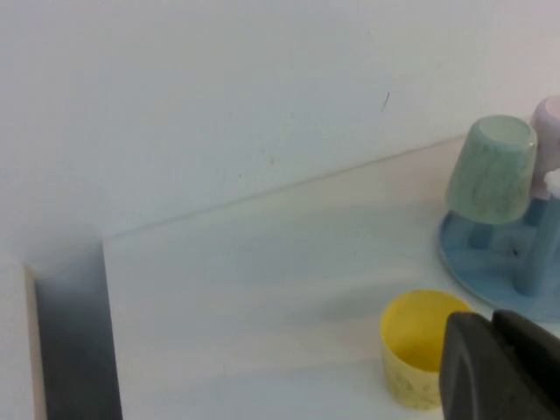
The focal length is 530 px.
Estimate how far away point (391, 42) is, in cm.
59.5
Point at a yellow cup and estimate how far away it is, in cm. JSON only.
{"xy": [420, 349], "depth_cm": 48.2}
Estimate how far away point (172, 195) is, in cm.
64.3
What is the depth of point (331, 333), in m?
0.526
